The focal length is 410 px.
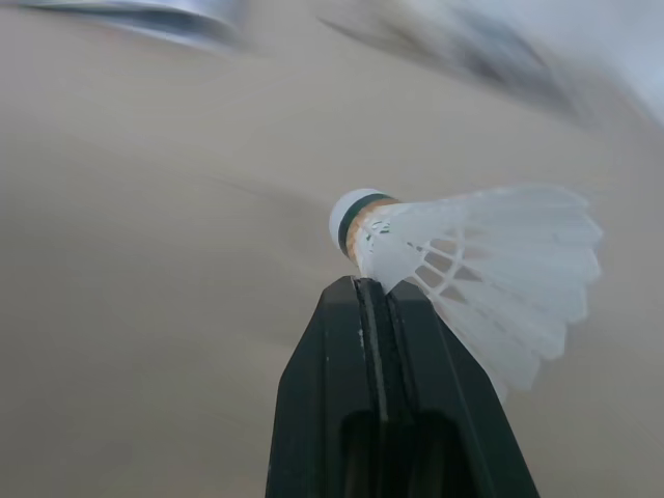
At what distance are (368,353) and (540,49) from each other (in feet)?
1.671

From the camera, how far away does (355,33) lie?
347 millimetres

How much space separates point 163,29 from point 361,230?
236 mm

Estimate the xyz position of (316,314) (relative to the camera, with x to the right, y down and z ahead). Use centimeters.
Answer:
(-0.3, 1.2, 7.3)

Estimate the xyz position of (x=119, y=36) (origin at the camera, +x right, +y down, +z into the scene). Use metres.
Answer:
(-0.132, -0.132, 0.249)

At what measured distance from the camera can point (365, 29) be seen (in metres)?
0.353

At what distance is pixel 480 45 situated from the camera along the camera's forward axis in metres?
0.390

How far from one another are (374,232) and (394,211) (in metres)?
0.011

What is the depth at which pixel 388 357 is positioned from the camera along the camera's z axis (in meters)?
0.066

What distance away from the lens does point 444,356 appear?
64 millimetres

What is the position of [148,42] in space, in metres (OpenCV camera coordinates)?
(-0.116, -0.131, 0.255)

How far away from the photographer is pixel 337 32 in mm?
341

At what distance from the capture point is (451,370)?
0.205 feet

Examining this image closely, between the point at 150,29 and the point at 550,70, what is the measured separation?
0.388 metres

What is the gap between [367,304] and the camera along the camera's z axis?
0.247 feet

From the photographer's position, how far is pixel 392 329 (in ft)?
0.231
